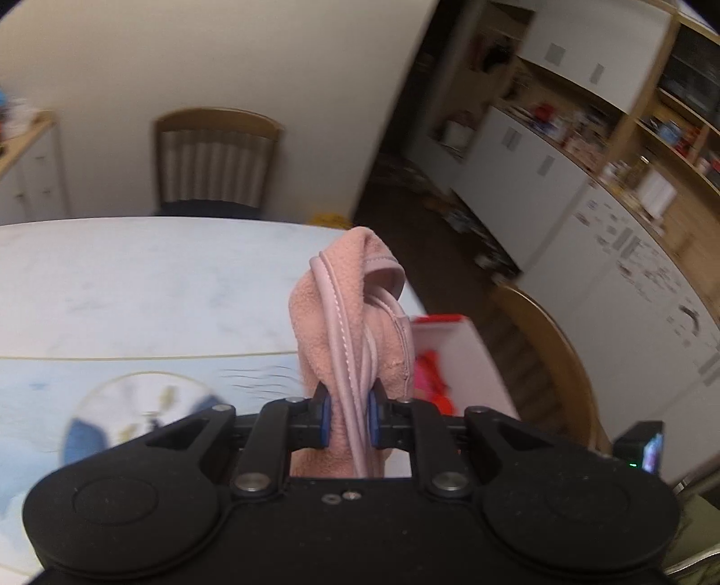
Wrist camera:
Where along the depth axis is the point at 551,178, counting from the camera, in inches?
The camera is 63.2 inches from the point at 551,178.
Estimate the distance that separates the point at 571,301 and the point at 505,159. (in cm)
I get 100.9 centimetres.
